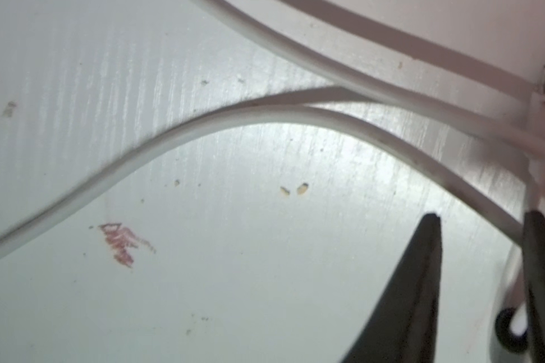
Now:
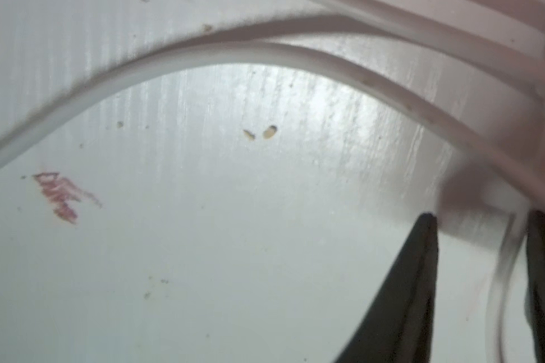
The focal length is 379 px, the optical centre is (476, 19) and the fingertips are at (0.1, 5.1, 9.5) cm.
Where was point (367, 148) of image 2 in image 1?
[383, 202]
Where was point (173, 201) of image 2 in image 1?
[217, 248]
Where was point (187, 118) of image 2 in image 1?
[233, 177]
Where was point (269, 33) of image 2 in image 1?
[304, 101]
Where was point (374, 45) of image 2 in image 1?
[391, 116]
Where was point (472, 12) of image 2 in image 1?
[471, 90]
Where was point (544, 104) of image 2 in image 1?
[529, 168]
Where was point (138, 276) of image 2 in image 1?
[181, 315]
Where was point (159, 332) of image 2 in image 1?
out of view
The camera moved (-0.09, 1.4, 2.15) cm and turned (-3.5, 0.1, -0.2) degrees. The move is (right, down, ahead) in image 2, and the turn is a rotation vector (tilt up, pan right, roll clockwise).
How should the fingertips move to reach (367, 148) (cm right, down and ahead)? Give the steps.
Match in image 1: (383, 202)
Lens distortion: small, but non-square pixels can throw off triangulation
Depth by eye ~ 9.7 cm
Right of the camera ~ -2.8 cm
Down from the camera ~ 3.1 cm
Offset = (right, down, depth) - fingertips = (-2.8, 3.1, 9.7) - (0.1, 5.1, 9.5) = (-2.9, -2.0, 0.2) cm
Between the fingers? maybe
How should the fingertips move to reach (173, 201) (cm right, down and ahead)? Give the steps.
Match in image 1: (217, 248)
Lens distortion: small
Corrected for the turn = (217, 248) rotated by (3.5, -0.1, 0.2) degrees = (224, 217)
Disparity in x = 224 - 173 = 51 px
Pixels from centre = 224 - 476 = -252 px
Depth = (focal length * move right - pixels from centre * move ahead) / disparity = (379 * (-0.09) - (-252) * 2.15) / 51 = (-34.11 - (-541.8)) / 51 = 507.69 / 51 = 10.0 cm
Right of the camera ~ -8.0 cm
Down from the camera ~ 4.5 cm
Offset = (right, down, depth) - fingertips = (-8.0, 4.5, 10.0) - (0.1, 5.1, 9.5) = (-8.1, -0.6, 0.5) cm
Between the fingers? no
